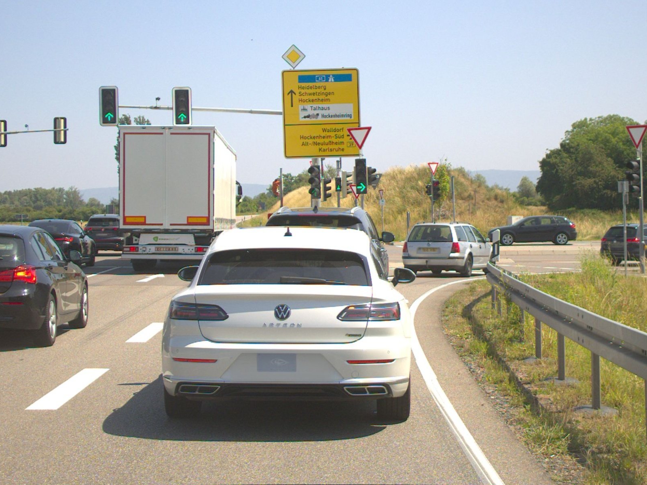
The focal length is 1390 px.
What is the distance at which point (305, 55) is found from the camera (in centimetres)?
4730

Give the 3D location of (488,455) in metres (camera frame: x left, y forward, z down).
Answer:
(-1.07, 8.97, 1.37)

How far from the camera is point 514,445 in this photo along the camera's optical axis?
9367mm

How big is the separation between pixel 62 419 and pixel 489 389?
4034mm

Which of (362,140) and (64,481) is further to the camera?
(362,140)

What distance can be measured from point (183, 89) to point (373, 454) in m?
38.9

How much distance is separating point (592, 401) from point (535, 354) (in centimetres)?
397

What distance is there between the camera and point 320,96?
47.3 m

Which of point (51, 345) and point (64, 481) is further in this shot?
point (51, 345)

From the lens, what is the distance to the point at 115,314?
2136 cm

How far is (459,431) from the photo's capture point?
993cm

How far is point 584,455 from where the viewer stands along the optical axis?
9.21 metres

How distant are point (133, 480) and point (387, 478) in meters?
1.49

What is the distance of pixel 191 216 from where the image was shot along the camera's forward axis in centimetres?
3701

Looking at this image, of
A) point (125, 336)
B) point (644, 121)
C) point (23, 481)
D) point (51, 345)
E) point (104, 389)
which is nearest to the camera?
point (23, 481)

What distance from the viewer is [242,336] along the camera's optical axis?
9281 mm

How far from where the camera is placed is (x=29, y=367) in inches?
553

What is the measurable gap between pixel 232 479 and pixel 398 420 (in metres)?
2.21

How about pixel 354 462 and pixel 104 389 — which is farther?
pixel 104 389

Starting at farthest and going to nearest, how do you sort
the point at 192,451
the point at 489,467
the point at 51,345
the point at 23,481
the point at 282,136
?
1. the point at 282,136
2. the point at 51,345
3. the point at 192,451
4. the point at 489,467
5. the point at 23,481

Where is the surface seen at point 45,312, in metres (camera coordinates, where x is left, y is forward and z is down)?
(3.06, 15.18, 0.76)

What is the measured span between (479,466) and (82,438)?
2791mm

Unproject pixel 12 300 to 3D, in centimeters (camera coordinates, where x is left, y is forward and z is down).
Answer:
(339, 1508, 62)
